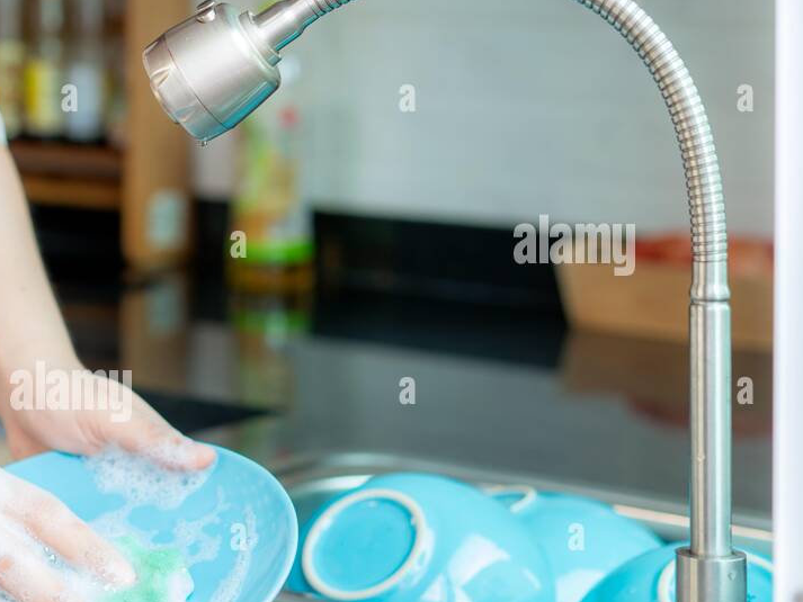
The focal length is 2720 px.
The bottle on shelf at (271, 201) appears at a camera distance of 8.2 ft.
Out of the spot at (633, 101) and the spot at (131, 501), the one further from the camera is the spot at (633, 101).
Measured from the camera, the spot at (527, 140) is 7.7 ft away.
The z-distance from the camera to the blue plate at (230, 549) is 4.1 ft.
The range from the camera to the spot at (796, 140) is 3.3 ft.
